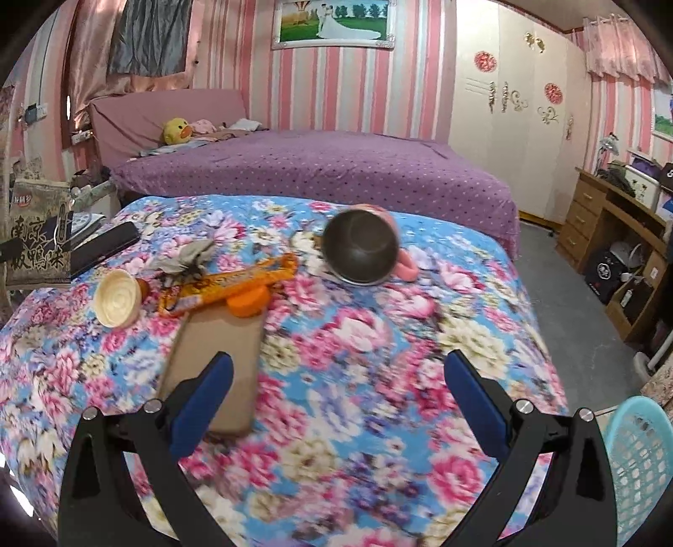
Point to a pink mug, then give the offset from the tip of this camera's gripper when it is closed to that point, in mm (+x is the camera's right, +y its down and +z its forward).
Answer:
[366, 252], offset (31, -63, 152)

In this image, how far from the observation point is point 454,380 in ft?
0.32

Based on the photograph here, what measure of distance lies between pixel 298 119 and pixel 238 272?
2.85 m

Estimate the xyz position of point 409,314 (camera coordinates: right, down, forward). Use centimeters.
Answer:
(6.5, 3.4, 22.4)

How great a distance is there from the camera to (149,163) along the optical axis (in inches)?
40.28

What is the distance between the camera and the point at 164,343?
181 mm

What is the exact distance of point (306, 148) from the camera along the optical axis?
109.6 centimetres

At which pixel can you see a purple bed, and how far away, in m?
(337, 168), 0.882 m

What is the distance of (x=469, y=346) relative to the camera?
18.9 cm

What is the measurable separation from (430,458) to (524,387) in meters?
0.10

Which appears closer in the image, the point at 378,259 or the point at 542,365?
the point at 542,365

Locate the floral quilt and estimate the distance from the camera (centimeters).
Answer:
(358, 337), 20.3 centimeters

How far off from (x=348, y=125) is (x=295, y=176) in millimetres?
2009

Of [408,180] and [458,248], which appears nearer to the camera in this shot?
[458,248]

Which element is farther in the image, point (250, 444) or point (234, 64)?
point (234, 64)

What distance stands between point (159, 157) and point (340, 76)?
6.739 feet

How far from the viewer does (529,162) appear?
1727 mm

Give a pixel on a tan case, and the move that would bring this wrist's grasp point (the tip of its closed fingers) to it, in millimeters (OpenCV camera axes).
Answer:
(218,337), offset (-97, 13, 62)

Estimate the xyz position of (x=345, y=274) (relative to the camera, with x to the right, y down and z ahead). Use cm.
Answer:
(0.9, -0.2, 26.7)

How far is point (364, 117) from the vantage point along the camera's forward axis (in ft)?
7.80

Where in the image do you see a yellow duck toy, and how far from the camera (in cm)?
(177, 130), 139.8 cm

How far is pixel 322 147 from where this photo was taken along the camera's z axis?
1.13 meters

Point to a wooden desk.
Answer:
(606, 227)
